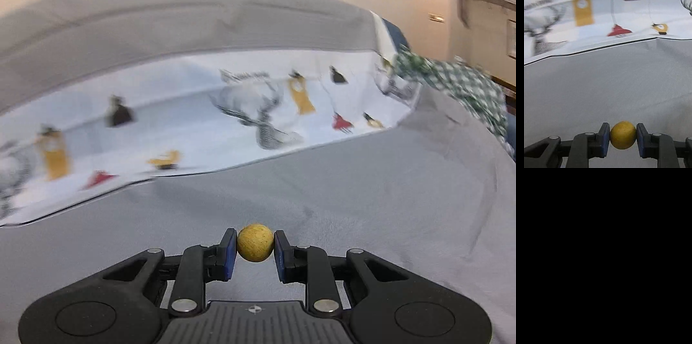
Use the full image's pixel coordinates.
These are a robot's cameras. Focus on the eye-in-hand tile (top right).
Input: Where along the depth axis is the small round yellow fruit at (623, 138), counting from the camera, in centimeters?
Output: 12.1 cm, roughly.
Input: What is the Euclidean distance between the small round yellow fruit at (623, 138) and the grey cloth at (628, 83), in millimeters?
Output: ~273 mm
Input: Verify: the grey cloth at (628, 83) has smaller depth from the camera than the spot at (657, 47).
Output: yes
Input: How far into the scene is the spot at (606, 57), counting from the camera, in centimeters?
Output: I'd say 43.1 cm.
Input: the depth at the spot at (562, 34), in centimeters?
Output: Depth: 47.9 cm.
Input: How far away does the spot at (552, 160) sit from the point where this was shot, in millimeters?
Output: 76 mm.
